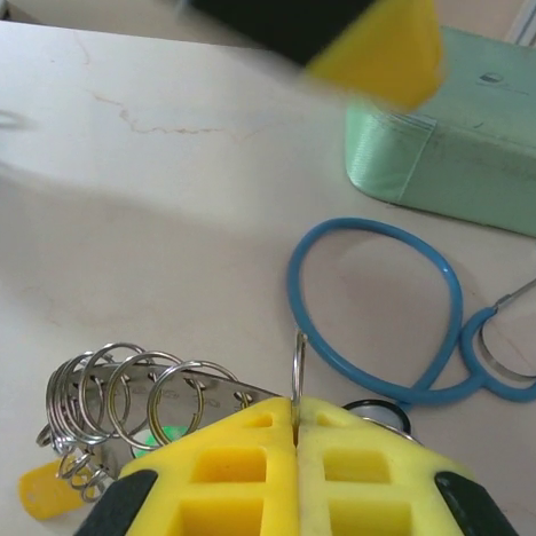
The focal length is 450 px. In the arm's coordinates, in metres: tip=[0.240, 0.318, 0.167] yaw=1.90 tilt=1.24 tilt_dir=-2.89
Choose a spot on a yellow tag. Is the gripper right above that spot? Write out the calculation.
Yellow tag: at (46, 490)
Spot straight below the gripper: below the image
Gap right in the image: about -0.081 m
Gap up in the image: about 0.020 m
Image right, in the arm's axes = (cos(yaw), sin(yaw)) = (cos(1.90), sin(1.90)) = (-0.323, 0.946)
Image up, in the arm's axes = (-sin(yaw), cos(yaw)) = (-0.946, -0.323)
Move = gap right * image right + gap up * image up = -0.081 * (-0.323, 0.946) + 0.020 * (-0.946, -0.323) = (0.007, -0.083) m
New position = tip + move = (0.240, 0.318) + (0.007, -0.083) = (0.247, 0.235) m
Distance to move = sqrt(0.007^2 + (-0.083)^2) = 0.083 m
Lined up (within 0.02 m)? 0.083 >= 0.02, so no
